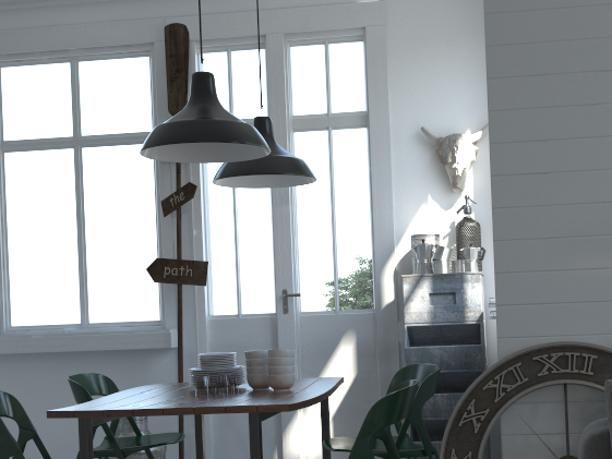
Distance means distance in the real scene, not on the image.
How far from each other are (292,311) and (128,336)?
119 cm

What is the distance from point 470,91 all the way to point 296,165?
1.59 metres

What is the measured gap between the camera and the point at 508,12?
443 centimetres

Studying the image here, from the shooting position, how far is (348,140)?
23.0 feet

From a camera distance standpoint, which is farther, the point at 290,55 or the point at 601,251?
the point at 290,55

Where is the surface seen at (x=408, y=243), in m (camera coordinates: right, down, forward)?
(0.72, 0.10, 6.80)

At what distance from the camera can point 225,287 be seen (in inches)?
280

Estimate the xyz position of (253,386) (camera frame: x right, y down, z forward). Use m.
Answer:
(-0.27, 0.81, 4.97)

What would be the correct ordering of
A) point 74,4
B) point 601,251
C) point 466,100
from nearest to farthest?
point 601,251 < point 466,100 < point 74,4

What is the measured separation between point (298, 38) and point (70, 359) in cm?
288

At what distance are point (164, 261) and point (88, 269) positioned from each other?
73cm

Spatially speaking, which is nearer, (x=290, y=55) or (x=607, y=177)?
(x=607, y=177)

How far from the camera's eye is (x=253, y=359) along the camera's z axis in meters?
4.96

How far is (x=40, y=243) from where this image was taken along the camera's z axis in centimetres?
744

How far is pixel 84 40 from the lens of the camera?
7398 mm

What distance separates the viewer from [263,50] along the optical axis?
7188mm

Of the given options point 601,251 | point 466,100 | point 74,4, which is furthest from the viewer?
point 74,4

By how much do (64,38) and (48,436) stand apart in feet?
9.64

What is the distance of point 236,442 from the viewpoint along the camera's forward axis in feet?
23.0

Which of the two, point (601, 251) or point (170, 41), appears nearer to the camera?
point (601, 251)

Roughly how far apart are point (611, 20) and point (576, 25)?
16 cm

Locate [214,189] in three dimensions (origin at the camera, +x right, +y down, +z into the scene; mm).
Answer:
(-662, -289, 7191)

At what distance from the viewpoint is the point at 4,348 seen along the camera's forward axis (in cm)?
720
